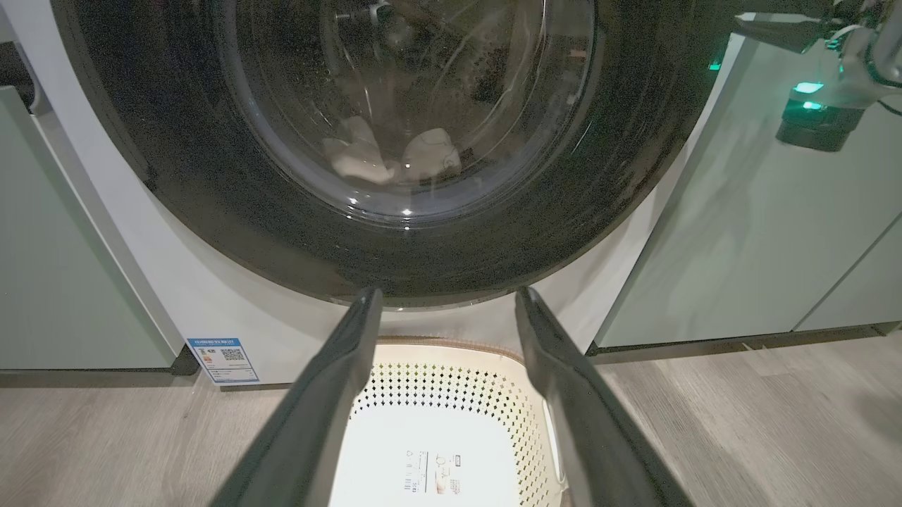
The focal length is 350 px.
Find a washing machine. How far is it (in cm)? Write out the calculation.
Position in the image: (292, 166)
Edges: (76, 192), (669, 192)
Size in pixels = 669 − 76 = 593 px
Real size ≈ 64.0 cm
Depth = focal length × real size / size in pixels = 350 × 64.0 / 593 = 37.8 cm
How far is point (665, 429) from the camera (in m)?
0.55
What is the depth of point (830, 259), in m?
0.52
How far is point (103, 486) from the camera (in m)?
0.45
